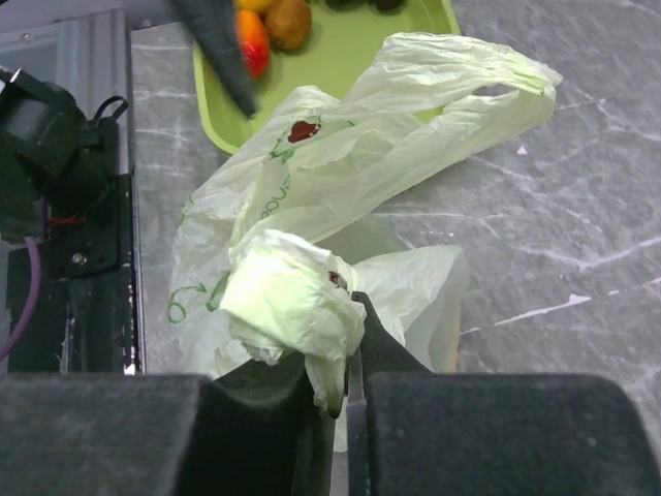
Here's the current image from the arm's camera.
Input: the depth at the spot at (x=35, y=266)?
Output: about 47.0 cm
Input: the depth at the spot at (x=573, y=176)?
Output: about 47.4 cm
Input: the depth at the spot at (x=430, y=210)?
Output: about 47.4 cm
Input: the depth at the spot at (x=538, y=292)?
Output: about 42.6 cm
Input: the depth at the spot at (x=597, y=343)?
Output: about 40.1 cm
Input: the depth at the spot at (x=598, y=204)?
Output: about 45.8 cm
